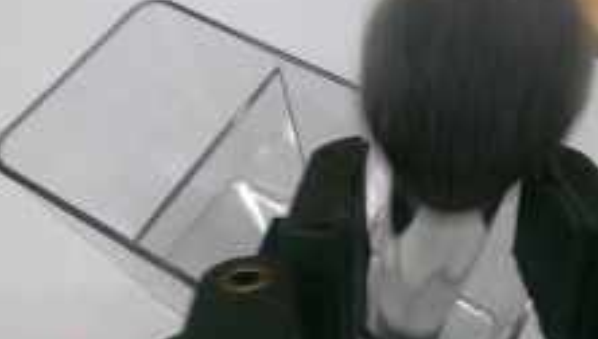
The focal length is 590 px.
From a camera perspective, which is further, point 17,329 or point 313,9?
point 313,9

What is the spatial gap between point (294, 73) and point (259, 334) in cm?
10.1

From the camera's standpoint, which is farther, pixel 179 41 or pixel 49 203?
pixel 179 41

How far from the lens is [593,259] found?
69 millimetres

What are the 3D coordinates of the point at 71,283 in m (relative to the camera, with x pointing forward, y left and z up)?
(0.243, 0.086, -0.044)

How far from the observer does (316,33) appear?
29.2cm

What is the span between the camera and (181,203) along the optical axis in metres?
0.150

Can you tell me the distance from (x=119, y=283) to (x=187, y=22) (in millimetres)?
118

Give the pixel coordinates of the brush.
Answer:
(461, 122)

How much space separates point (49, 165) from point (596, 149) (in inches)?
8.15

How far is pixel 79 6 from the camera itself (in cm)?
32.0

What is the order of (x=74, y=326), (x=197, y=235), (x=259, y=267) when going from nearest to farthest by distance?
(x=259, y=267)
(x=197, y=235)
(x=74, y=326)

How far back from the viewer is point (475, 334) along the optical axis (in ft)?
0.683

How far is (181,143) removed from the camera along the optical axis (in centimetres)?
20.2

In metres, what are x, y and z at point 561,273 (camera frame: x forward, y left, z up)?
(0.077, -0.037, -0.015)

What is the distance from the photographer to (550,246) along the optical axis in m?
0.083

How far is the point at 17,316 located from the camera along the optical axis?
0.787 ft
